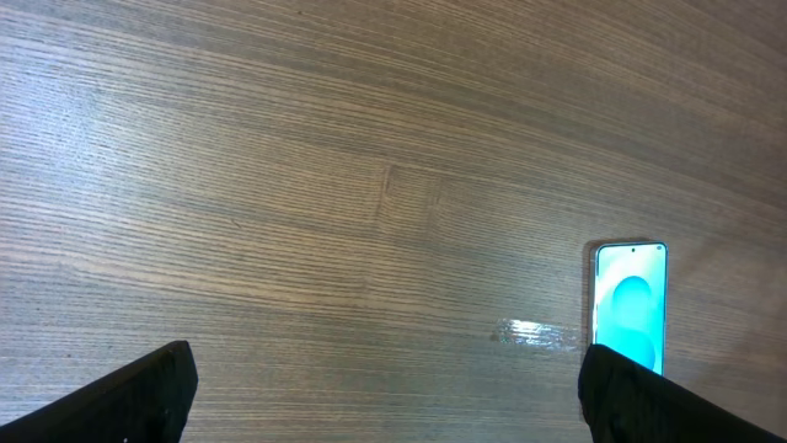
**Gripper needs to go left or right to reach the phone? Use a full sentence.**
To line up with the phone, the gripper must shift right.

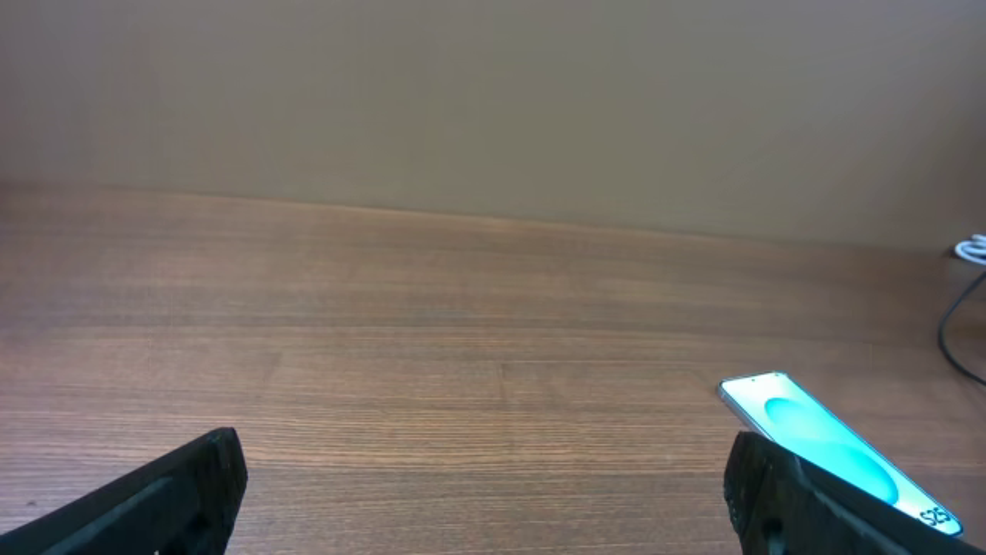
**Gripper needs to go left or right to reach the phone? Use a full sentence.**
To line up with the phone, the gripper must shift right.

